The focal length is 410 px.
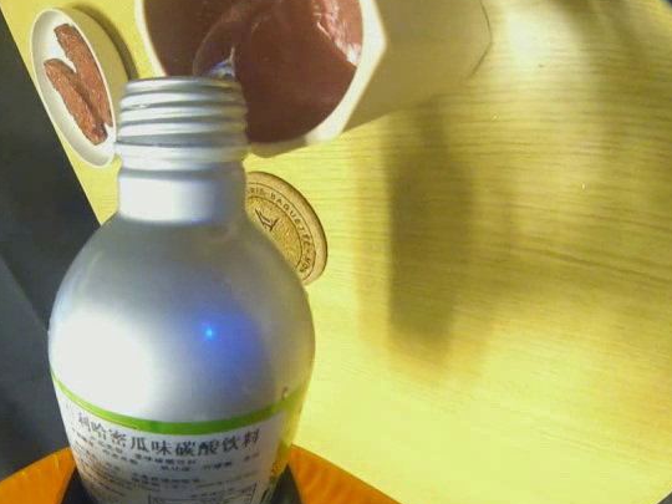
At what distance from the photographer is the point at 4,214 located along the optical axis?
48.6cm

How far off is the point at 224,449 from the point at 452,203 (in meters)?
0.198

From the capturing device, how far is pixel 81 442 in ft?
0.238

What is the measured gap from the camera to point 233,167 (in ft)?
0.266

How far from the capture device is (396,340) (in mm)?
304

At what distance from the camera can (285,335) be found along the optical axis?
0.272 feet

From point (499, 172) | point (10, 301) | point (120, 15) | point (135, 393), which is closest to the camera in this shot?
point (135, 393)

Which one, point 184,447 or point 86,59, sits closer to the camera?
point 184,447

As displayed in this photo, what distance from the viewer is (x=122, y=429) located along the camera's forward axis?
0.218 ft

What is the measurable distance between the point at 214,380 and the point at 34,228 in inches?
25.42

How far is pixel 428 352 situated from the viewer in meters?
0.290

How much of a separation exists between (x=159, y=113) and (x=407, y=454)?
0.379 m

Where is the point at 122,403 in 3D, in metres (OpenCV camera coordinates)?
(-0.039, 0.034, 0.064)

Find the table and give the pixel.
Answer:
(558, 321)

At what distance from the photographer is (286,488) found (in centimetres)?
10.7

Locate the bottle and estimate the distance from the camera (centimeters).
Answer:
[182,346], 6.7 centimeters

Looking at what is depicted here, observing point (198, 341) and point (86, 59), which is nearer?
point (198, 341)

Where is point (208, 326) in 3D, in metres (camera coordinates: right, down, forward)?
(-0.023, 0.016, 0.070)

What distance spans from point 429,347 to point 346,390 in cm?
11.3
